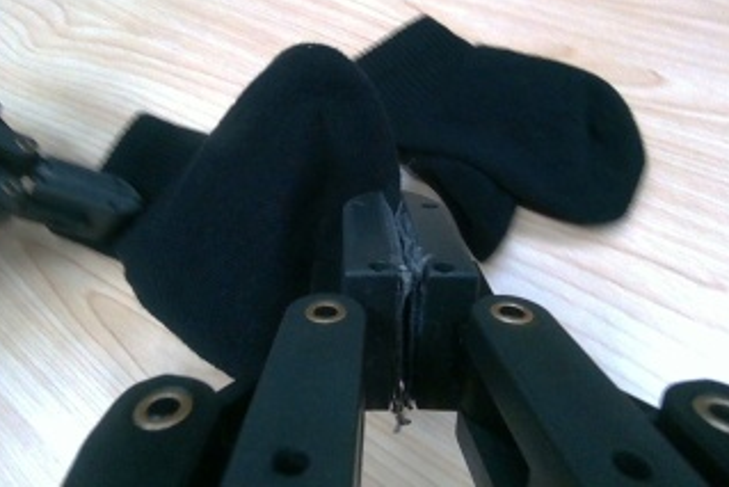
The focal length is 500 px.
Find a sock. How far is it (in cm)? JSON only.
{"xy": [524, 124], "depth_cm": 21.3}
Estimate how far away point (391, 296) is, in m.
0.079
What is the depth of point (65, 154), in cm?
25.6
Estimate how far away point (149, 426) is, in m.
0.054
